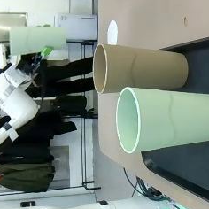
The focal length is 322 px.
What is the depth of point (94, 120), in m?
4.455
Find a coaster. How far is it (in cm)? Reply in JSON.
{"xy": [112, 29], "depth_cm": 94.7}
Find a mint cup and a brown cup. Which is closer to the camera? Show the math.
Mint cup: at (176, 119), depth: about 40.7 cm
Brown cup: at (141, 66), depth: about 52.4 cm
Depths: 40.7 < 52.4
Answer: mint cup
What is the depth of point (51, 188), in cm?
432.2
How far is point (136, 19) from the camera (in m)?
0.778
